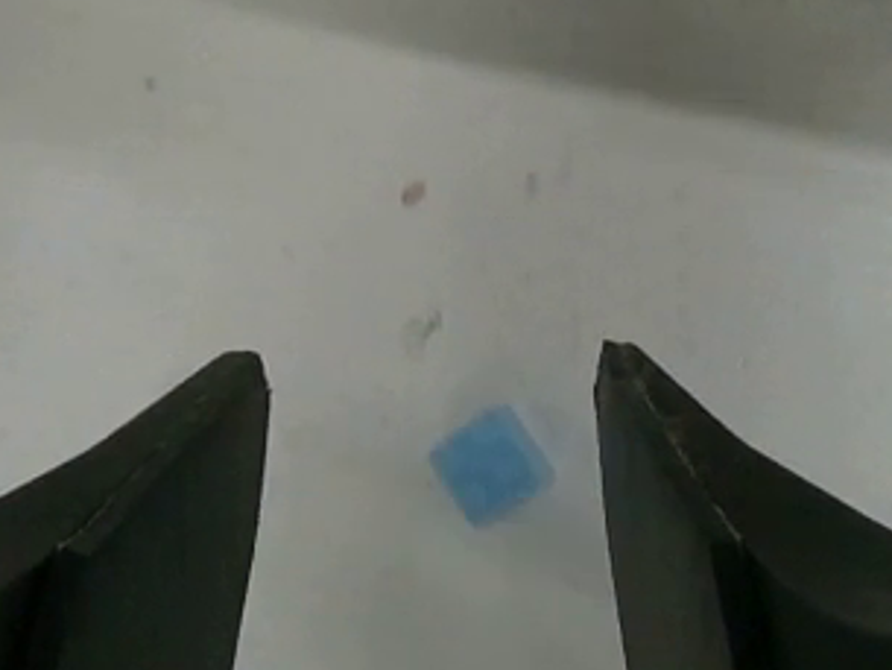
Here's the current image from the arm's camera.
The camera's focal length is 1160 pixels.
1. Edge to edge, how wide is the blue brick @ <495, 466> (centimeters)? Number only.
1.8
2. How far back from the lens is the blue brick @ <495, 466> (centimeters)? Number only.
20.9
